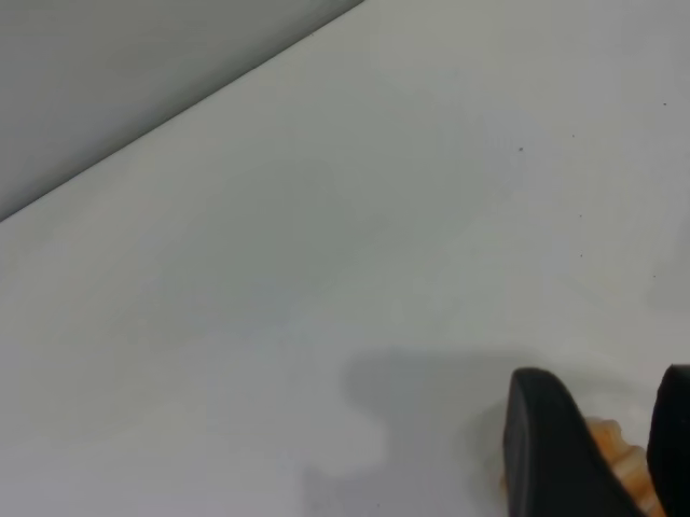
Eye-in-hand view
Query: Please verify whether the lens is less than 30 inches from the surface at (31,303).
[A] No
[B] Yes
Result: [B] Yes
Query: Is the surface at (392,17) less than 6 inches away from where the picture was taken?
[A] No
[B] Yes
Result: [A] No
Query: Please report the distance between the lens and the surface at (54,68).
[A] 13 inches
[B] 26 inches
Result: [A] 13 inches
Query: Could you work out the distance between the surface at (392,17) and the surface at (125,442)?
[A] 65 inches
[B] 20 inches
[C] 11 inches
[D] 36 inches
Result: [C] 11 inches
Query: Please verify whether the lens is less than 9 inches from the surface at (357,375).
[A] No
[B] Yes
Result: [A] No
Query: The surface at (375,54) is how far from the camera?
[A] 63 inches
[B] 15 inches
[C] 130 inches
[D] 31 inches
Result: [B] 15 inches
